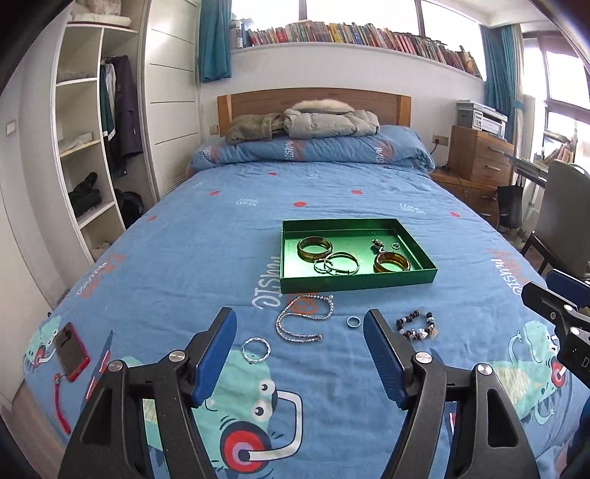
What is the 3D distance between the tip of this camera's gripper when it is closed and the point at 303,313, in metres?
0.232

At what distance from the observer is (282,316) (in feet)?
1.143

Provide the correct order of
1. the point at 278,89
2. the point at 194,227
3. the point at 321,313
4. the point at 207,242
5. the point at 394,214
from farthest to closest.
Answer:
the point at 278,89 > the point at 394,214 > the point at 194,227 > the point at 207,242 > the point at 321,313

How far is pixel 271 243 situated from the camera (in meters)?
0.526

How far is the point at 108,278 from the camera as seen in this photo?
433 mm

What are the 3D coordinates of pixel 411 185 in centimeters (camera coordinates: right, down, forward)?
(54.1, -31.9, 97.4)

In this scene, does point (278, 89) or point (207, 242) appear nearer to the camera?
point (207, 242)

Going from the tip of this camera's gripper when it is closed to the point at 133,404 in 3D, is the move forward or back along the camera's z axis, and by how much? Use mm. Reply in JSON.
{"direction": "back", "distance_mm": 75}

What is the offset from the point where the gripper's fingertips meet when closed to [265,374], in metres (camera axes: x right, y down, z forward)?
(-0.046, 0.130, 0.139)

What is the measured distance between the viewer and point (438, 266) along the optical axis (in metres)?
0.441

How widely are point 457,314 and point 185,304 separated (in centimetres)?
49.3

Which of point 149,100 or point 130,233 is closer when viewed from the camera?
point 130,233

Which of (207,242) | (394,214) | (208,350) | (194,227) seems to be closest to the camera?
(208,350)

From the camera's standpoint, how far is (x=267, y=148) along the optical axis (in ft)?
4.131

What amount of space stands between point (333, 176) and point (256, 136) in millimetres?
596

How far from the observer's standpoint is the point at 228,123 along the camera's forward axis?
160.3cm

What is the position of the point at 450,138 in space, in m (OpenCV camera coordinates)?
(1.359, -1.022, 1.540)

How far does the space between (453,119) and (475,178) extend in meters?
0.609

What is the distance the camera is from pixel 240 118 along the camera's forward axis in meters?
1.295

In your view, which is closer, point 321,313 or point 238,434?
point 238,434

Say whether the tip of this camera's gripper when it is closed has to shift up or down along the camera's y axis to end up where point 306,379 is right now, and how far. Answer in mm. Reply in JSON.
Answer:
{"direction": "down", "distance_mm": 133}

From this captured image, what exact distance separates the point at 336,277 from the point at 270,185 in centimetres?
65.3

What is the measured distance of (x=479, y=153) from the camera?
4.031ft

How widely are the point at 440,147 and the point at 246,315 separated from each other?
212.1 centimetres

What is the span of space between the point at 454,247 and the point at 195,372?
0.629 m

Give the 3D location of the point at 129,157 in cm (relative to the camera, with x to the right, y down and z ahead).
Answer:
(-111.2, -61.1, 107.9)

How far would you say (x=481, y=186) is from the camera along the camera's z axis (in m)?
1.355
